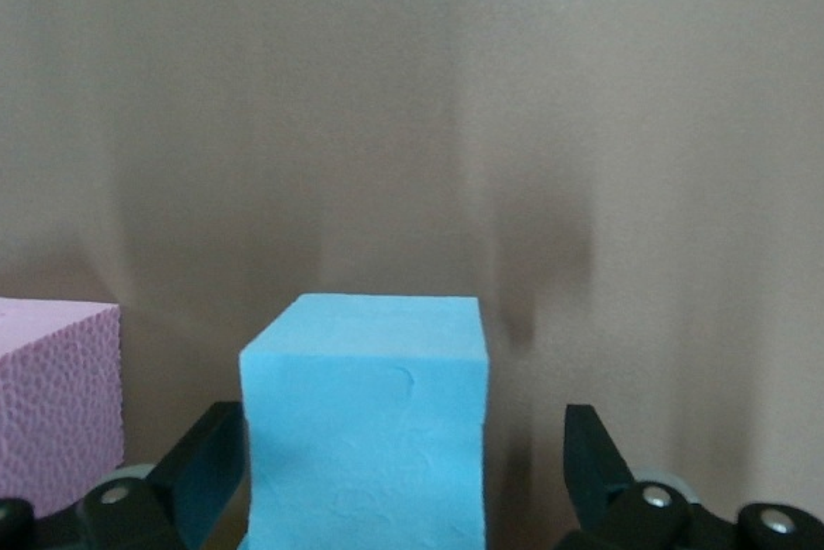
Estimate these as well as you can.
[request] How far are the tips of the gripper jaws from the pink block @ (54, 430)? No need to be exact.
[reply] 104 mm
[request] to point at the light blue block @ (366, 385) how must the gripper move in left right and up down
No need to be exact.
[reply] left: 6 mm; up: 29 mm
